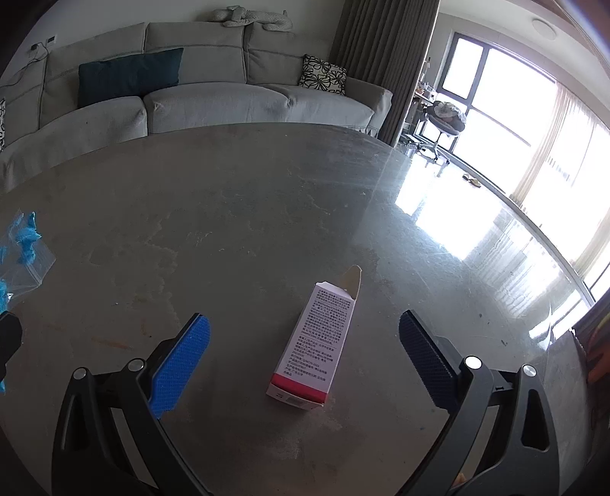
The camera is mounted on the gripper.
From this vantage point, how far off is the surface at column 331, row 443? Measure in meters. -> 0.101 m.
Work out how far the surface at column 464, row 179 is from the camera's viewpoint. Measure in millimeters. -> 2400 mm.
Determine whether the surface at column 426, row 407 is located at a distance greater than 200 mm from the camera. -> Nope.
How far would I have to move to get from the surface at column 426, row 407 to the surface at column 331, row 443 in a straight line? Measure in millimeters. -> 74 mm.
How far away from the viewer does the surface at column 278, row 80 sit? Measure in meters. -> 1.429 m.
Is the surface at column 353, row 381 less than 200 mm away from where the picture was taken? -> Yep.
